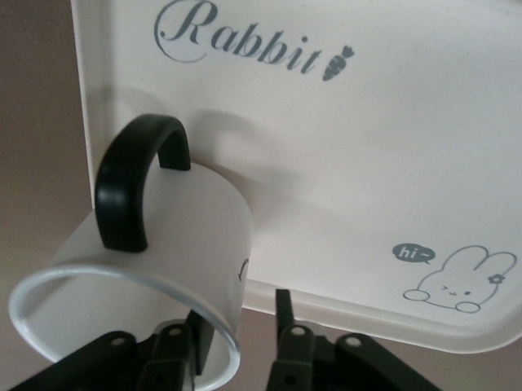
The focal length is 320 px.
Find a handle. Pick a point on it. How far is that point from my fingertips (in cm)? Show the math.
Where the fingertips would meet: pixel (243, 318), depth ≈ 16.4 cm
Handle: pixel (151, 133), depth ≈ 11.5 cm
Ahead = object depth - fingertip depth = 11.5 - 16.4 = -4.9 cm
Right of the fingertips ≈ -3.1 cm
Down from the fingertips ≈ -8.6 cm
Total distance = sqrt(ahead^2 + right^2 + down^2) = sqrt((-4.9)^2 + (-3.1)^2 + (-8.6)^2) = 10.4 cm
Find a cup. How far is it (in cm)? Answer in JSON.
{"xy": [117, 277], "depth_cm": 10.6}
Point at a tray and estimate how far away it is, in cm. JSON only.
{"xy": [361, 120], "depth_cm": 15.3}
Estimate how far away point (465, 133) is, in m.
0.15
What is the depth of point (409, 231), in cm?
19.1
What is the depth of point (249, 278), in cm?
23.1
